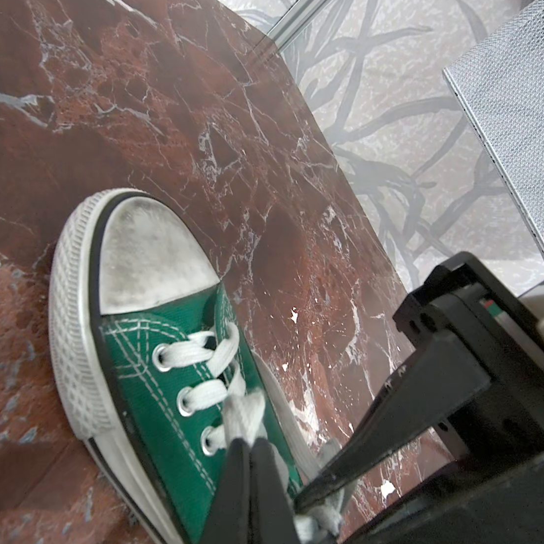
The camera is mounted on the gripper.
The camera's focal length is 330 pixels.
**Is the green sneaker at (151, 357) leftward or rightward of the gripper?**
left

**Compute the distance along the gripper's forward axis from the finger tips to the green sneaker at (151, 357).**
1.3 inches

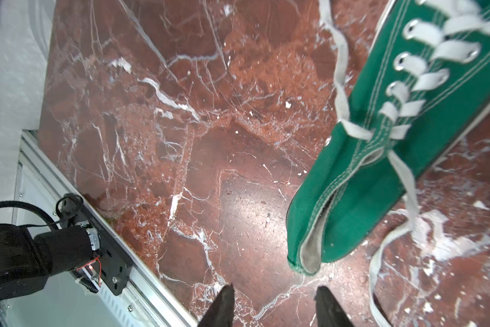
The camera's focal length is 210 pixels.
**Is the green canvas sneaker at (456, 46) leftward or rightward of the gripper?**
right

**Compute the distance along the gripper's forward axis from the finger tips to the green canvas sneaker at (456, 46).**
2.9 inches

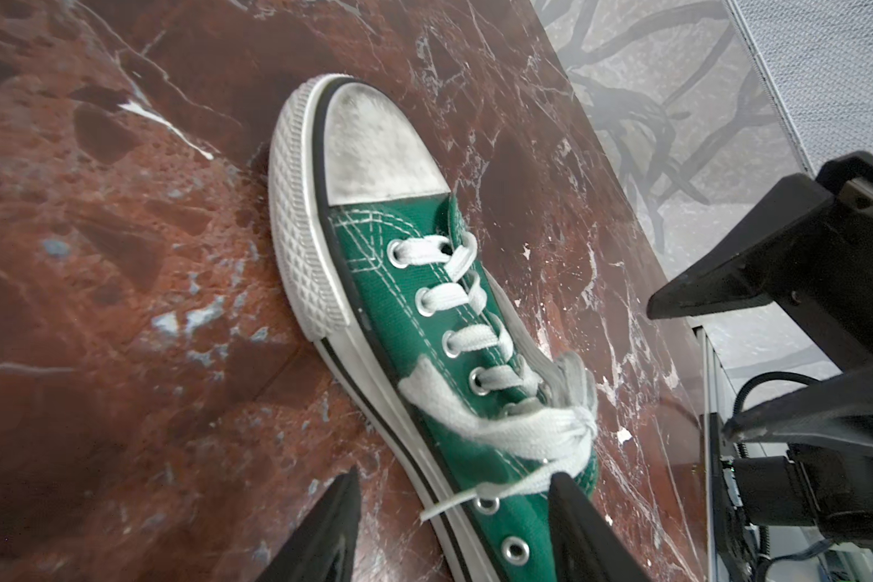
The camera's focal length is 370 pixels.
**Is the scuffed greyish rubber toe cap at (380, 165) leftward or rightward of the gripper?**
left

**Compute the distance along the gripper's forward axis from the finger tips to the green sneaker at (435, 341).**
1.8 inches

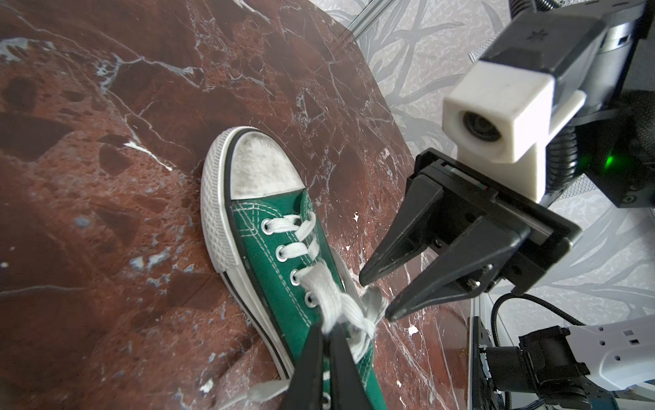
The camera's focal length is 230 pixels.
**Is the green sneaker at (287, 279) leftward or rightward of the gripper?**
left

**Compute the distance along the gripper's forward axis from the finger tips to the green sneaker at (287, 279).**
1.9 inches

